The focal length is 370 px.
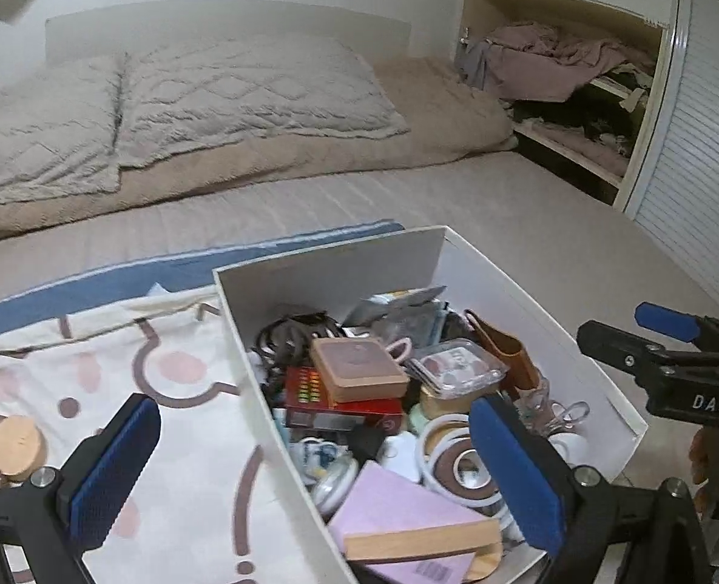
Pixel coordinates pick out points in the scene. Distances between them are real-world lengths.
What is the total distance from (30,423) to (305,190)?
618mm

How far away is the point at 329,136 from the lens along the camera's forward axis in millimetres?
775

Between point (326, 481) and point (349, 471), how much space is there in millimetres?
19

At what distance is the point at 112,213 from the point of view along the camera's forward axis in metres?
0.567

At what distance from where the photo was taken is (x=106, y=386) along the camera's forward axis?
294 millimetres

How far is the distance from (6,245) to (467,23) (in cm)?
158.6

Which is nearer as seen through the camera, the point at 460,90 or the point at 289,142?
the point at 289,142

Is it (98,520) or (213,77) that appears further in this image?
(213,77)

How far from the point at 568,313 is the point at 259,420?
506 millimetres

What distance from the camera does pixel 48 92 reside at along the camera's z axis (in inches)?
19.91

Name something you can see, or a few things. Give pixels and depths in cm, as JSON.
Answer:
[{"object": "patterned cloth", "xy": [170, 488], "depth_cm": 24.4}, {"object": "wooden disc", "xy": [16, 447], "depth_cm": 20.6}]

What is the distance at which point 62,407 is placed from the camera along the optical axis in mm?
261

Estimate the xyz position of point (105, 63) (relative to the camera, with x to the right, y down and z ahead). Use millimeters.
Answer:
(-569, -543, 595)

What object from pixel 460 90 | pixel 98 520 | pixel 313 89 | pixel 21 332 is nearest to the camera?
pixel 98 520

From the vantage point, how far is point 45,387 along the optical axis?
26.5 centimetres

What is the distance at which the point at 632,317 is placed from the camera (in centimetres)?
55.4

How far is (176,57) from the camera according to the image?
2.104ft

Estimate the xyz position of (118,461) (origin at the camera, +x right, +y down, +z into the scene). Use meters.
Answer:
(-0.058, 0.043, 0.071)
